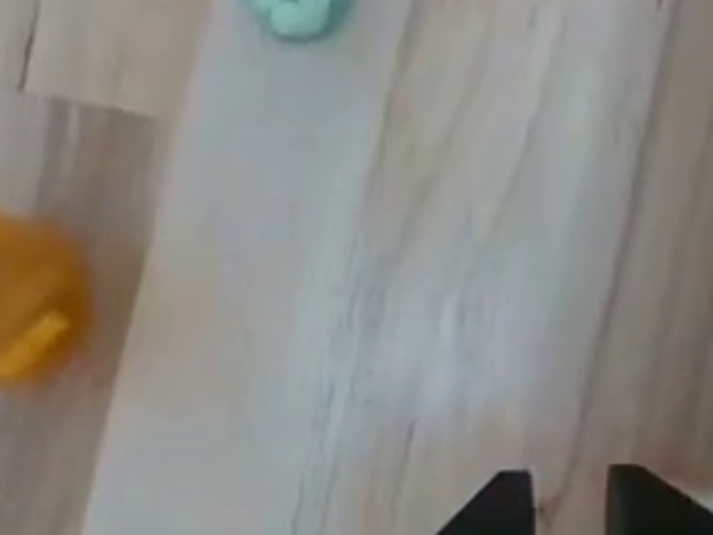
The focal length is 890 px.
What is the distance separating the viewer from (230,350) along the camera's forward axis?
189 millimetres

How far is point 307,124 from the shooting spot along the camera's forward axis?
190mm

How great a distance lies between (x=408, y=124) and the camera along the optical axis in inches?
7.27

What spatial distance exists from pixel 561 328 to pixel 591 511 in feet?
0.120

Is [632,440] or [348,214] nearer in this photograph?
[632,440]

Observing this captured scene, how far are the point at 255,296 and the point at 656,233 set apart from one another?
83 millimetres

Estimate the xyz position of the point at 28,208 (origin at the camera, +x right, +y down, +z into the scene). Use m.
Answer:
(-0.070, -0.012, 0.205)

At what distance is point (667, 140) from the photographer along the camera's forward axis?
171 millimetres

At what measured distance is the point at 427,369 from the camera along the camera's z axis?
178 mm

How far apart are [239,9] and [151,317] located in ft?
0.222

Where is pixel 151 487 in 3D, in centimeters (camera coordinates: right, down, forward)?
(-4.2, 4.6, 19.0)

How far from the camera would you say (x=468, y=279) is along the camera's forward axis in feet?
0.583

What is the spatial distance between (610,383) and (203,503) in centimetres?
8.8

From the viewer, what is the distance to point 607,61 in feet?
0.577

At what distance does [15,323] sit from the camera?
17.9 centimetres

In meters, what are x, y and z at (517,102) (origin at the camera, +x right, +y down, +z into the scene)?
(0.033, -0.033, 0.179)

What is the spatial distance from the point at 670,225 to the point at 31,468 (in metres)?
0.144

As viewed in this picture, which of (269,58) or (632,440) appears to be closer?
(632,440)

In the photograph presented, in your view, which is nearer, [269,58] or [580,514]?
[580,514]

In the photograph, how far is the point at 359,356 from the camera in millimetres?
182

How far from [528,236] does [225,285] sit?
0.064 meters
